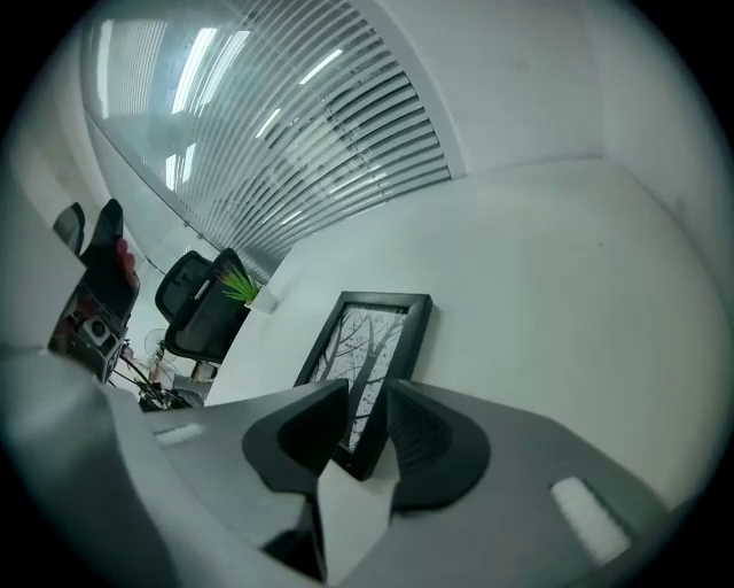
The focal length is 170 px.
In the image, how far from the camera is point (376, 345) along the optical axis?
0.536 feet

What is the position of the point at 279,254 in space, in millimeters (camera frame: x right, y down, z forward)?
(-384, -165, 699)

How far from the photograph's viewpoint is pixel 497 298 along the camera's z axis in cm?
13.5

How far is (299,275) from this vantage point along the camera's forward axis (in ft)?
1.275

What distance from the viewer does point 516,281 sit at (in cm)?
13.1

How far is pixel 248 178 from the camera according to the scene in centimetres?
40.3

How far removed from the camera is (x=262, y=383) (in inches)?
9.33

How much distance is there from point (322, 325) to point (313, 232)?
0.399 metres

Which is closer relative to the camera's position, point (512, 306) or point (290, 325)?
point (512, 306)

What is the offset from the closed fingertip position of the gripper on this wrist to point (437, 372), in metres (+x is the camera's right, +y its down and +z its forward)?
(0.065, 0.013, 0.022)

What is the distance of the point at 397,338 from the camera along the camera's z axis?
156mm

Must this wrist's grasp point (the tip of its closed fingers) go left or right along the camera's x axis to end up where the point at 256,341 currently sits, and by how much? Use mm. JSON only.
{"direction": "left", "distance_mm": 231}

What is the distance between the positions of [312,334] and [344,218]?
0.344 metres

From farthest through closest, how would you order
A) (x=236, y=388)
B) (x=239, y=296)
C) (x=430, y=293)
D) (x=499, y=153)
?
1. (x=239, y=296)
2. (x=236, y=388)
3. (x=499, y=153)
4. (x=430, y=293)

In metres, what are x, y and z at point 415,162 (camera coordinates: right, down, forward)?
(0.099, -0.266, 0.300)

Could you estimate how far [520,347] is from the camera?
0.341 feet

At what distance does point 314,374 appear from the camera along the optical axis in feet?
0.589

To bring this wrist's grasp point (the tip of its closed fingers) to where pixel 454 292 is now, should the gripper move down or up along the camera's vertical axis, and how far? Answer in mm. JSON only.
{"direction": "up", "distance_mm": 53}

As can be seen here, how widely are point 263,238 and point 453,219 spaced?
0.691 m

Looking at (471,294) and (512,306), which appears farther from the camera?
(471,294)

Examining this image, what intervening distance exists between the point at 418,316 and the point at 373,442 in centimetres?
11.1

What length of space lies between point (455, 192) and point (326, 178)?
0.995 ft

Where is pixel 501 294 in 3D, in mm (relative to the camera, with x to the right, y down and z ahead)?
(122, 2, 134)

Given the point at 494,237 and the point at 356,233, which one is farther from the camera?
the point at 356,233

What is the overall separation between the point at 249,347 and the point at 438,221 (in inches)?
17.49

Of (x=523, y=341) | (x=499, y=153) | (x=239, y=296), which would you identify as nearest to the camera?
(x=523, y=341)

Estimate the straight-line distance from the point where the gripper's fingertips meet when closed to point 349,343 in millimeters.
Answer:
76
